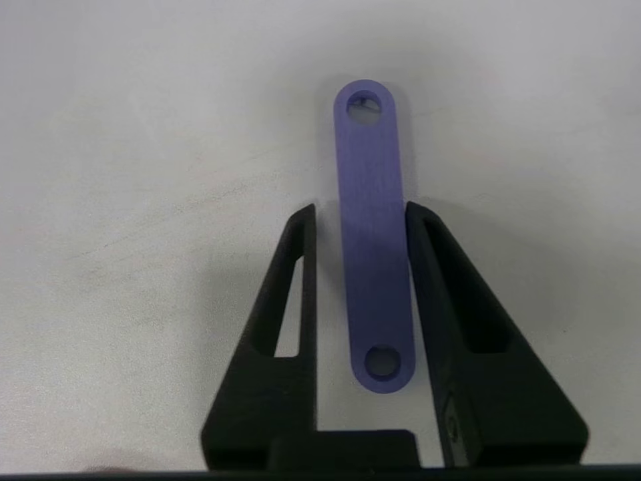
I'd like to know how much farther the purple strip at (371, 234) is than the spot at pixel (491, 340) from where the camera is. Reply in plain English. -> Roughly 3.3 cm.
Kindly provide the distance between the purple strip at (371, 234) and the spot at pixel (74, 247). Reply in plain English. -> Around 9.1 cm.
How far are the spot at pixel (49, 256) and the spot at pixel (93, 439) from each other? Reply in plain English. -> It's about 5.7 cm.
Along the viewing direction, how far away is the spot at pixel (174, 427)? Reply in plain English. -> 12.7 cm or so.
distance from camera to the spot at pixel (93, 439)? Reply in plain English. -> Roughly 12.8 cm from the viewpoint.
Estimate the distance between the camera and the spot at pixel (74, 247). Reply in plain English. -> Close to 13.3 cm.
Check: the spot at pixel (412, 169) nearer than 10 cm to camera? True or false? -> false
